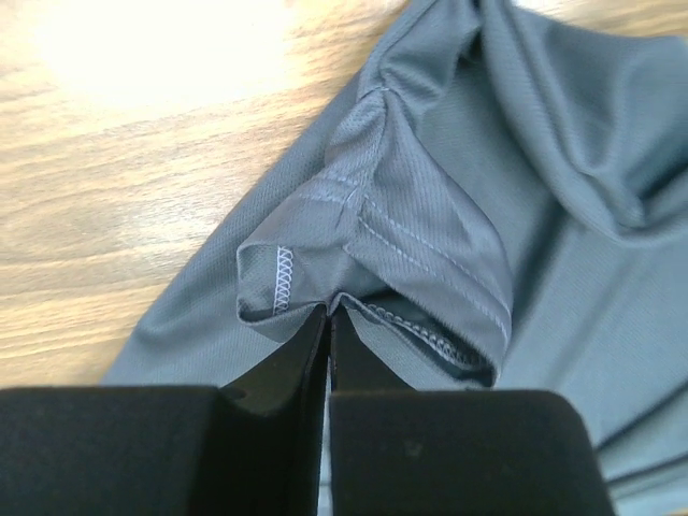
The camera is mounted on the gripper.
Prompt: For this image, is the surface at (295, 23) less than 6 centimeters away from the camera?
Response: no

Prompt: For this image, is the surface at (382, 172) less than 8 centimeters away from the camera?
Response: no

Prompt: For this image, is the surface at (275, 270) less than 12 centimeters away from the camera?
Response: no

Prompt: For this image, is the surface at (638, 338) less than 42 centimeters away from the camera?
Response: yes

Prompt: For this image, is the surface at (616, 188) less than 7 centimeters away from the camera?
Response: no

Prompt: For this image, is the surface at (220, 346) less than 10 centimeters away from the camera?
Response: no

